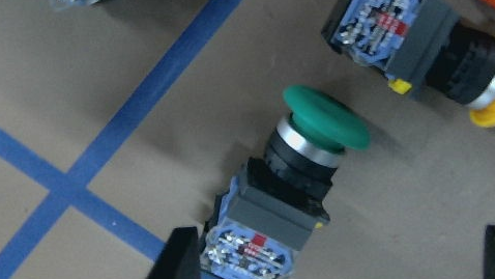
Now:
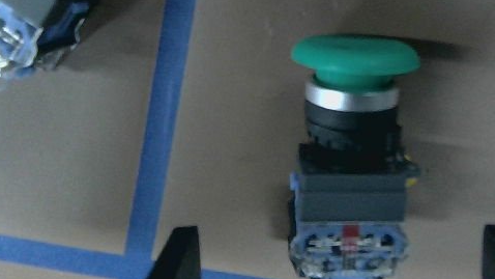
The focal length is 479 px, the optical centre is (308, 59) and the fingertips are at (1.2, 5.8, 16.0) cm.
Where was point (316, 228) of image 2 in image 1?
[235, 227]
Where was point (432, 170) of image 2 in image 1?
[335, 223]
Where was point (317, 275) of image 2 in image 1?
[216, 261]
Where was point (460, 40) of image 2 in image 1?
[401, 140]
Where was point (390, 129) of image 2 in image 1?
[325, 182]
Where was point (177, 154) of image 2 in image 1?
[152, 117]
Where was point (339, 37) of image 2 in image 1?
[321, 96]
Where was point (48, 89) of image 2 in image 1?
[79, 17]
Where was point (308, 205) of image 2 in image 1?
[238, 208]
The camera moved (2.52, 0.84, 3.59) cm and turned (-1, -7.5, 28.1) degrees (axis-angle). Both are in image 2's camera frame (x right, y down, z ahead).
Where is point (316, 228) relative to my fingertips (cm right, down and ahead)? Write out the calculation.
Same point in image 1: (235, 227)
Lens distortion: small
Corrected for the turn = (235, 227) rotated by (1, 7.5, -28.1) degrees = (381, 217)
Disparity in x = 381 − 316 = 65 px
Pixels from centre = 381 − 308 = 73 px
Depth = (focal length × move right − pixels from centre × move ahead) / disparity = (479 × 2.52 − 73 × 3.59) / 65 = (1207.08 − 262.07) / 65 = 945.01 / 65 = 14.5 cm
Right of the camera = (x − centre x) × depth / focal length = (316 − 308) × 14.5 / 479 = 0.2 cm
Down from the camera = (y − centre y) × depth / focal length = (228 − 59) × 14.5 / 479 = 5.1 cm
Offset = (right, down, depth) − fingertips = (0.2, 5.1, 14.5) − (1.2, 5.8, 16.0) = (-1.0, -0.7, -1.5) cm
Between the fingers? yes
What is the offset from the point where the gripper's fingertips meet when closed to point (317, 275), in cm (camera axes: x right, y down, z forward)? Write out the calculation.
Same point in image 1: (216, 261)
Lens distortion: small
Corrected for the turn = (216, 261) rotated by (1, 7.5, -28.1) degrees = (380, 255)
Disparity in x = 380 − 317 = 63 px
Pixels from centre = 380 − 308 = 72 px
Depth = (focal length × move right − pixels from centre × move ahead) / disparity = (479 × 2.52 − 72 × 3.59) / 63 = (1207.08 − 258.48) / 63 = 948.6 / 63 = 15.1 cm
Right of the camera = (x − centre x) × depth / focal length = (317 − 308) × 15.1 / 479 = 0.3 cm
Down from the camera = (y − centre y) × depth / focal length = (275 − 59) × 15.1 / 479 = 6.8 cm
Offset = (right, down, depth) − fingertips = (0.3, 6.8, 15.1) − (1.2, 5.8, 16.0) = (-0.9, 1.0, -0.9) cm
Between the fingers? yes
